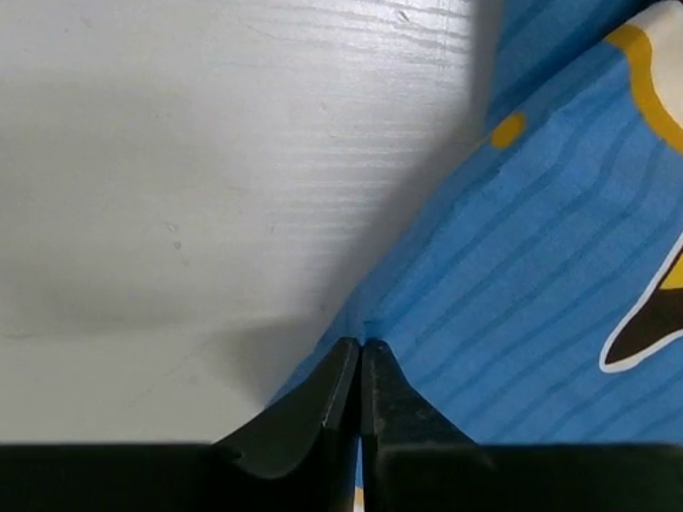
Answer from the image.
(1) Which object, pixel (614, 468) or pixel (276, 107), has more distance to the camera?
Solution: pixel (276, 107)
(2) Let me check the distance from pixel (276, 107) to pixel (70, 138). In inches, please. Just the number.
Solution: 2.0
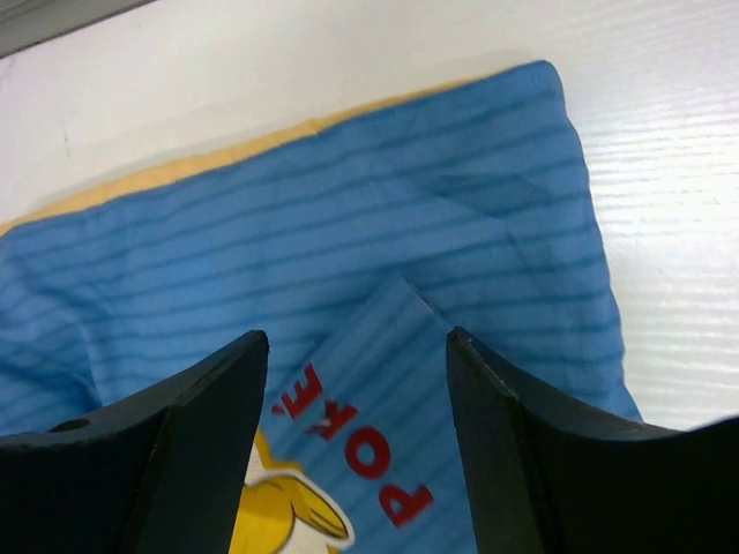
(3) Let me check the distance from pixel (365, 444) to pixel (134, 369). In inches, please. Just the number.
Solution: 5.7
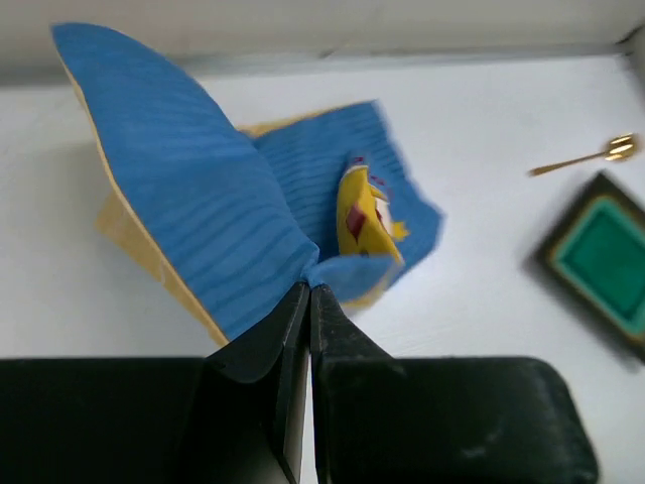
(4) Let me check the distance from pixel (560, 232) to pixel (55, 86). In inches, please. Just the number.
Solution: 26.6
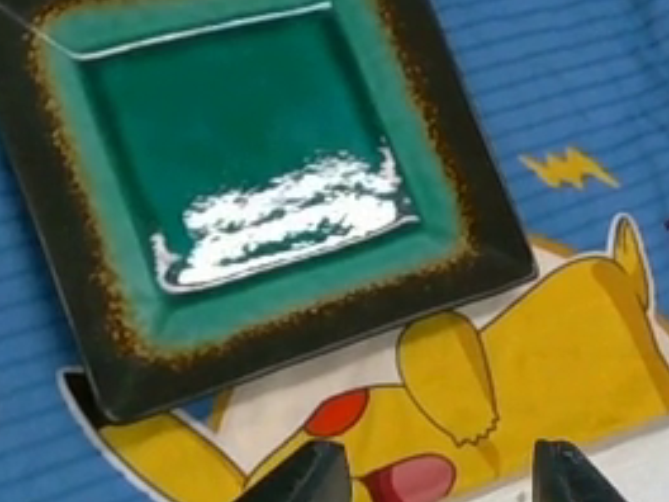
(5) Let me check the distance from pixel (74, 67) to pixel (148, 439). In inches, please. Just the number.
Solution: 6.5
